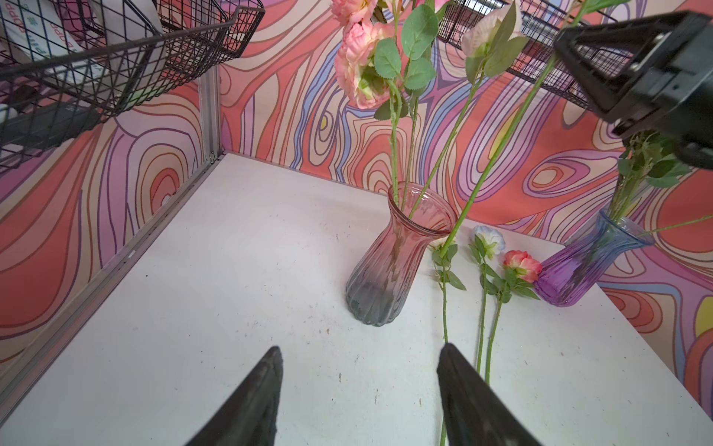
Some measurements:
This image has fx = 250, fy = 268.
**Question:** Tell me the distance from the viewpoint to the surface at (360, 68). In meters, please.
**Answer:** 0.255

**Question:** Say whether the surface at (471, 345) sits closer to the lens than the surface at (249, 131) does.
**Answer:** Yes.

**Question:** For this image, determine the depth of the surface at (616, 315). In meters, please.
**Answer:** 0.663

**Question:** Camera-to-surface at (481, 195) range? In meters, please.
**Answer:** 0.785

**Question:** If I'm looking through this camera, how far away is the surface at (540, 38)? In meters, please.
**Answer:** 0.517

**Question:** Estimate depth: the surface at (265, 100). In meters, please.
**Answer:** 0.621

